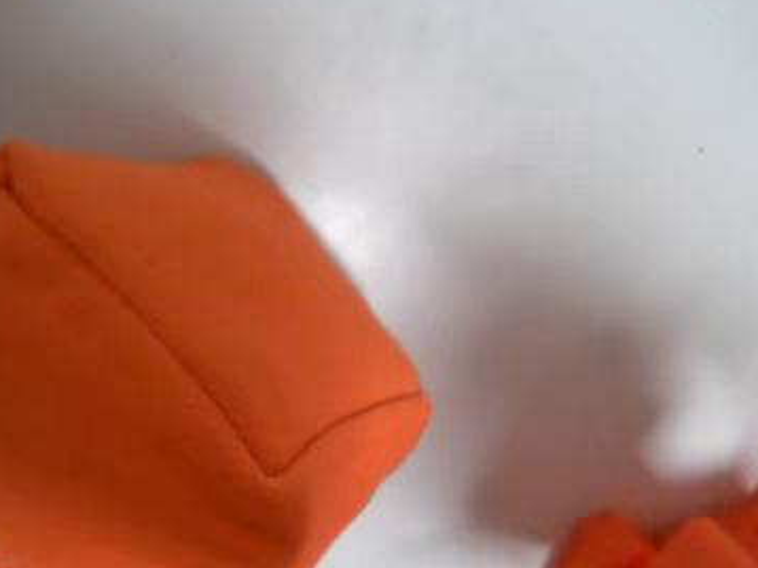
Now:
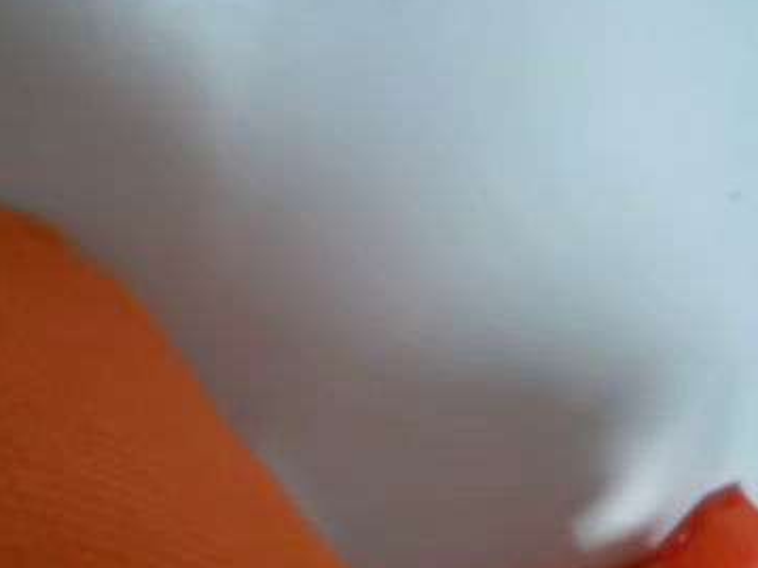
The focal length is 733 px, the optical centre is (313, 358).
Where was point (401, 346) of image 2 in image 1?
[448, 254]
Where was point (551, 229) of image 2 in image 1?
[541, 169]
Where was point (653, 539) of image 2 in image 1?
[747, 482]
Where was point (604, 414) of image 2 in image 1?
[642, 332]
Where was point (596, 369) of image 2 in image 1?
[618, 288]
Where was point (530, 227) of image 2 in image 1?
[524, 168]
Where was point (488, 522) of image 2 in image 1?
[560, 430]
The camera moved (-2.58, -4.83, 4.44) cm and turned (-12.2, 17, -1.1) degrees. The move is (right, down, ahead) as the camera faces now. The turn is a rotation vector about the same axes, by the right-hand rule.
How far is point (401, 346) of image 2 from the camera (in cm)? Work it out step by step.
Same point in image 1: (448, 254)
Lens distortion: small
Without the rotation = (448, 254) rotated by (12.2, -17, 1.1) degrees = (233, 89)
Parallax in y = 89 - 346 = -257 px
Pixels from centre = 89 - 358 = -269 px
Depth = (focal length * move down - pixels from centre * move ahead) / parallax = (733 * (-4.83) - (-269) * 4.44) / (-257) = (-3540.39 - (-1194.36)) / (-257) = -2346.03 / (-257) = 9.1 cm
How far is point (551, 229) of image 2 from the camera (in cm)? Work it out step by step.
Same point in image 1: (541, 169)
Lens distortion: small
Without the rotation = (541, 169) rotated by (12.2, -17, 1.1) degrees = (330, 6)
Parallax in y = 6 - 229 = -223 px
Pixels from centre = 6 - 358 = -352 px
Depth = (focal length * move down - pixels from centre * move ahead) / parallax = (733 * (-4.83) - (-352) * 4.44) / (-223) = (-3540.39 - (-1562.88)) / (-223) = -1977.51 / (-223) = 8.9 cm
